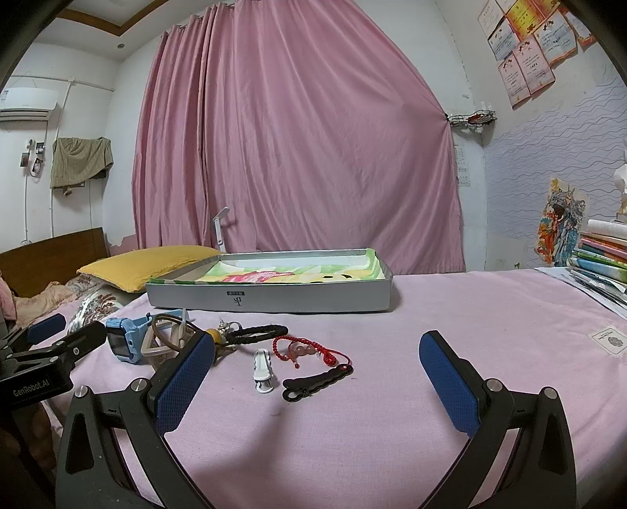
Q: Identify whichever of the spot at pixel (179, 296) and the spot at pixel (253, 225) lies farther from the camera.
A: spot at pixel (253, 225)
Q: Measure how far the spot at pixel (179, 296) and the spot at pixel (194, 230) are from each other. Give it in meters. Number only.
A: 1.53
Q: How far is the spot at pixel (374, 130) from where the picture was taken? Give it in meters. Number only.
A: 1.22
Q: Could you estimate how far the spot at pixel (372, 441) is from the camera? Give it in meters. Number only.
A: 0.10
Q: Which object, the spot at pixel (261, 135) or the spot at pixel (194, 230), has more distance to the camera?
A: spot at pixel (194, 230)
Q: If you stretched a string from the spot at pixel (253, 225) straight to the spot at pixel (279, 355), how long would it be? Give it in meters. Number only.
A: 1.44
Q: Quick check: how far is the spot at pixel (374, 130) from the spot at pixel (372, 441)? Give it in meters. Number only.
A: 1.45
Q: For this image, is the spot at pixel (279, 355) less than 0.098 meters away from the camera? Answer yes or no.
A: No.
